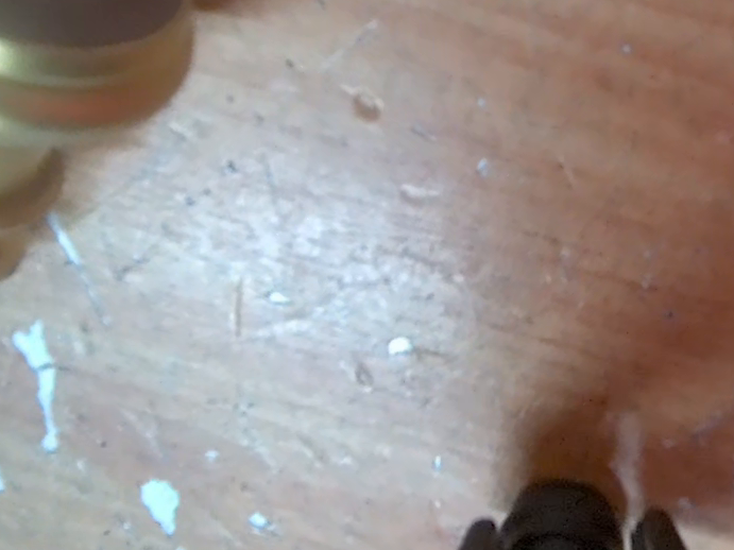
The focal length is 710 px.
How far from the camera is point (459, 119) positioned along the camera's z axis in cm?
8.4

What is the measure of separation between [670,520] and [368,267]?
50 millimetres

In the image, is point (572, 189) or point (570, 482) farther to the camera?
point (570, 482)

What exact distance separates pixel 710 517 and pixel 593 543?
1.9cm

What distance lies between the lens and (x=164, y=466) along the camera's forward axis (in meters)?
0.127

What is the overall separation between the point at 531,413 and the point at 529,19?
0.051 m

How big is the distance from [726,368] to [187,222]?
73 mm

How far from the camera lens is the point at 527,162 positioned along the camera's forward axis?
84 mm

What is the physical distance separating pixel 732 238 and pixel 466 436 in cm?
4.6

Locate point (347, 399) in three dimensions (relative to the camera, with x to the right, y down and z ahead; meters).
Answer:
(-0.001, 0.016, 0.110)

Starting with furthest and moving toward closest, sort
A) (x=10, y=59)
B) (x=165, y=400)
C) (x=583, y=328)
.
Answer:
(x=165, y=400) → (x=583, y=328) → (x=10, y=59)

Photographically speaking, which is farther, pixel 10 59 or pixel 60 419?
pixel 60 419

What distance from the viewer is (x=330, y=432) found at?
0.113 meters

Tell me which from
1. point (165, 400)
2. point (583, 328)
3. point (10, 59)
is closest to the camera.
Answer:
point (10, 59)

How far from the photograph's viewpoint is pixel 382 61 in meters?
0.084

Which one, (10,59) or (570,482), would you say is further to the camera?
(570,482)

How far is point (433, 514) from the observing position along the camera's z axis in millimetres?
115

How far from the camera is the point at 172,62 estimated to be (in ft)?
0.250

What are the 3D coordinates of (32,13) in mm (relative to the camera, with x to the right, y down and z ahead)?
(-27, -21, 69)

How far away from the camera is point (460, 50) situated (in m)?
0.080

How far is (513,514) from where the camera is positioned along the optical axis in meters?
0.103

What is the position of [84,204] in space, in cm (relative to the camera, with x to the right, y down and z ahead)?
(-3.5, -1.0, 10.8)
